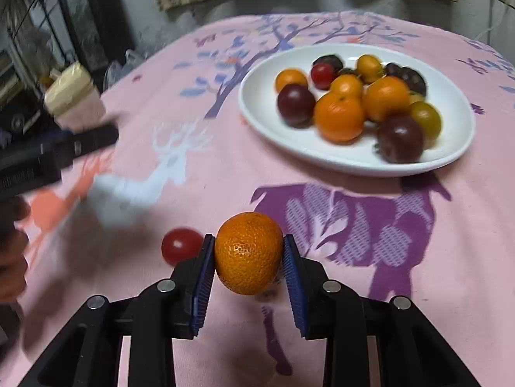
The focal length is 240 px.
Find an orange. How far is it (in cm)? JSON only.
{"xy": [249, 241], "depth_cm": 10.5}
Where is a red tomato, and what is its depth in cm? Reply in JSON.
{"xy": [182, 243], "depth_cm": 14.4}
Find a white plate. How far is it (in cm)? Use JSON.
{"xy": [258, 95], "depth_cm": 25.3}
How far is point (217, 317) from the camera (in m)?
0.13
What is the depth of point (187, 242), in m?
0.14
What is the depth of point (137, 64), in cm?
107.0
